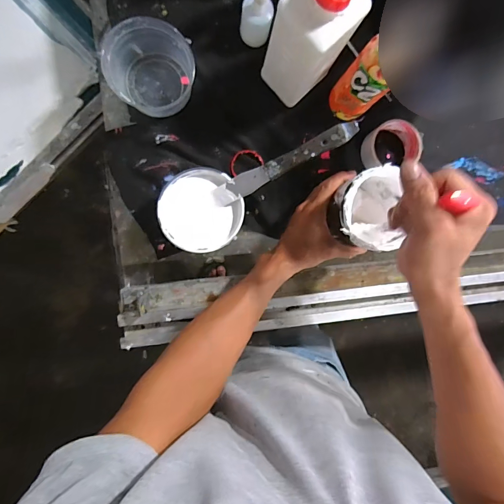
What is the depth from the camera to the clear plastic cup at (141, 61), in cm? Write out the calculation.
Edge pixels: (148, 16), (148, 116)
Real span across the line of sight ≈ 14.1 cm
Span in pixels = 116 - 16 = 100 px
Focal length ≈ 350 px
Distance = focal length * real span / span in pixels = 350 * 14.1 / 100 = 49.4 cm
